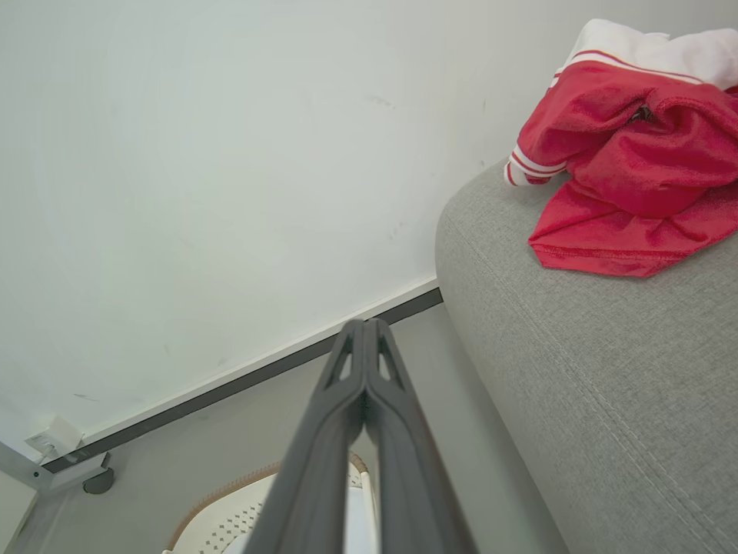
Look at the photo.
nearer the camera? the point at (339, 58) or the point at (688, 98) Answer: point at (688, 98)
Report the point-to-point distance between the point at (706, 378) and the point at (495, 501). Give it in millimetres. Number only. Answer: 394
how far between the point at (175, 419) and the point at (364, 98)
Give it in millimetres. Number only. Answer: 868
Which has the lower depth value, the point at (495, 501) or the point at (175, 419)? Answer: point at (495, 501)
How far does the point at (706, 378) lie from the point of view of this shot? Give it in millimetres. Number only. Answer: 174
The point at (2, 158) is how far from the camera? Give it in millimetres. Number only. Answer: 604
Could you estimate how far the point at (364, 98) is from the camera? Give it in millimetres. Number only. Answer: 629
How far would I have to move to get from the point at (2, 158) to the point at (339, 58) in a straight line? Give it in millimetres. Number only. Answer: 577
